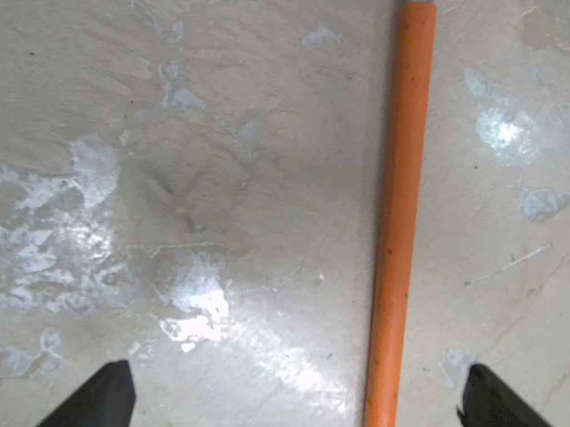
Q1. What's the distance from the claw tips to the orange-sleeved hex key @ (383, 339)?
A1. 0.052 m

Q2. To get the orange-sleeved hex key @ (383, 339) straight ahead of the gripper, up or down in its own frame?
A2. down

